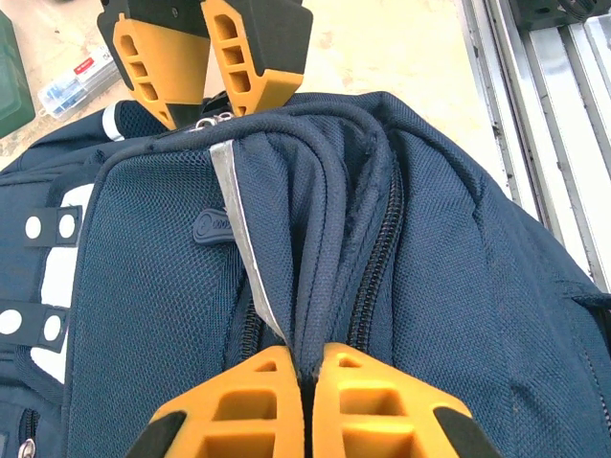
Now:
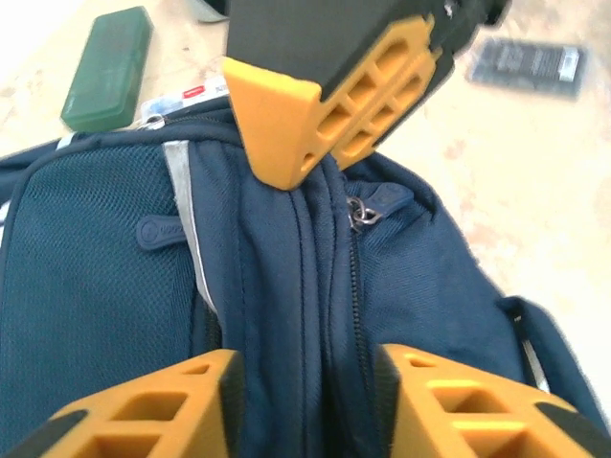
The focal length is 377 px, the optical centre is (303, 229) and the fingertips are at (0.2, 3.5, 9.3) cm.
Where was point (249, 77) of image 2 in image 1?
out of view
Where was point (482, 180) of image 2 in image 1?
[353, 57]
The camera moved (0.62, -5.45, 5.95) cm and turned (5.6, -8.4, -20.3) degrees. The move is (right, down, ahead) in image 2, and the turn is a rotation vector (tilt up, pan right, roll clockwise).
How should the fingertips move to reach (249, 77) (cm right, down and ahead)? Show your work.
Same point in image 1: out of view, so can't triangulate
Depth ≈ 9.3 cm
Right of the camera = (x − centre x) × depth / focal length = (249 − 303) × 9.3 / 377 = -1.3 cm
Down from the camera = (y − centre y) × depth / focal length = (77 − 229) × 9.3 / 377 = -3.7 cm
From the fingertips = (right, down, depth) − fingertips = (-1.3, -3.7, 9.3) − (0.2, 3.5, 9.3) = (-1.5, -7.2, 0.0) cm
If I closed now, would that point be between the fingertips? no
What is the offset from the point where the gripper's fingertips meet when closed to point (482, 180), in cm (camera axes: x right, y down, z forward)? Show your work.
Same point in image 1: (353, 57)
Lens distortion: small
With the camera's turn undone = (353, 57) rotated by (-5.6, 8.4, 20.3) degrees = (458, 130)
Disparity in y = 130 − 180 = -50 px
Pixels from centre = 130 − 229 = -99 px
Depth = (focal length × move down − pixels from centre × move ahead) / disparity = (377 × (-5.45) − (-99) × 5.95) / (-50) = (-2054.65 − (-589.05)) / (-50) = -1465.6 / (-50) = 29.3 cm
Right of the camera = (x − centre x) × depth / focal length = (482 − 303) × 29.3 / 377 = 13.9 cm
Down from the camera = (y − centre y) × depth / focal length = (180 − 229) × 29.3 / 377 = -3.8 cm
From the fingertips = (right, down, depth) − fingertips = (13.9, -3.8, 29.3) − (0.2, 3.5, 9.3) = (13.7, -7.3, 20.0) cm
If I closed now, would that point be between the fingertips? no
